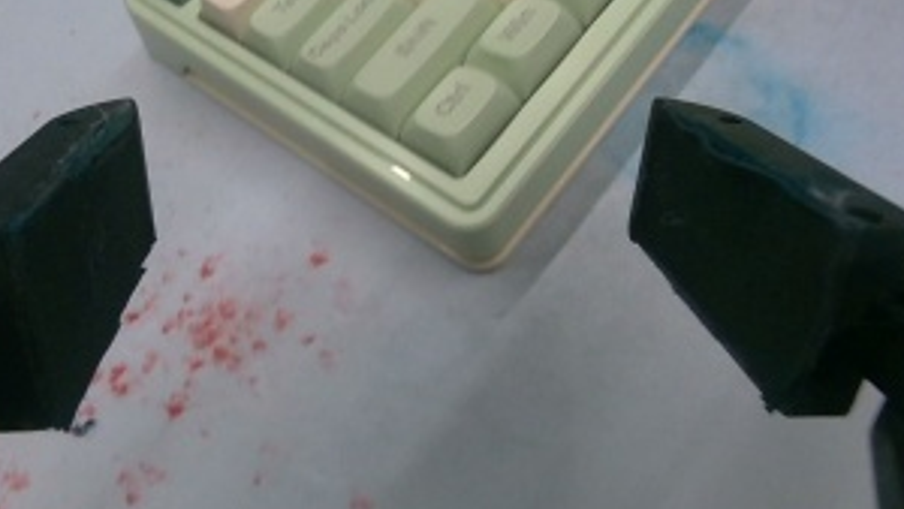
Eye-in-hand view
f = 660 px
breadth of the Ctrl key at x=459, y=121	0.7 inches.
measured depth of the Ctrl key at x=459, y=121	5.4 inches.
